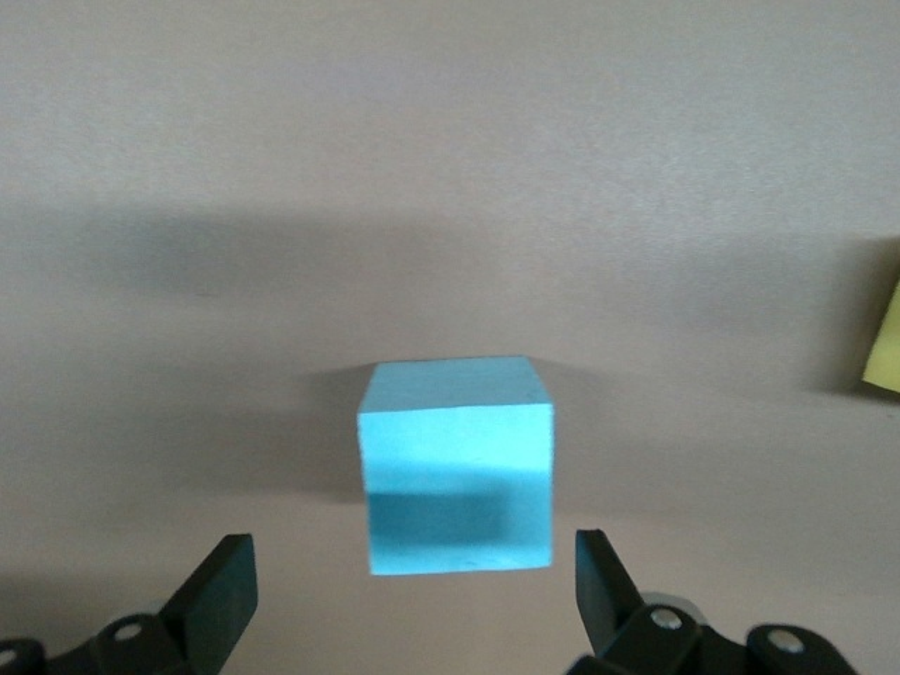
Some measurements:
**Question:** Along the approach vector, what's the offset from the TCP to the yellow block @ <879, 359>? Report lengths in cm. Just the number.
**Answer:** 6.2

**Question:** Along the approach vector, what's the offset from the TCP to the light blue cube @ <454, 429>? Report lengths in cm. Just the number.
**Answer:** 1.1

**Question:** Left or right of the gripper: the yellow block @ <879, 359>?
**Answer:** right

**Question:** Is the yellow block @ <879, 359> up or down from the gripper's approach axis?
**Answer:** up

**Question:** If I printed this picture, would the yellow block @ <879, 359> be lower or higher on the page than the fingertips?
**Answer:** higher

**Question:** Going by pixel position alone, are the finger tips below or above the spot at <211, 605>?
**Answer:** above

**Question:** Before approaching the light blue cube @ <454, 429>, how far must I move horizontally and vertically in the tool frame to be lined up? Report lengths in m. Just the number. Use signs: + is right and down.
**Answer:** 0.011, -0.030

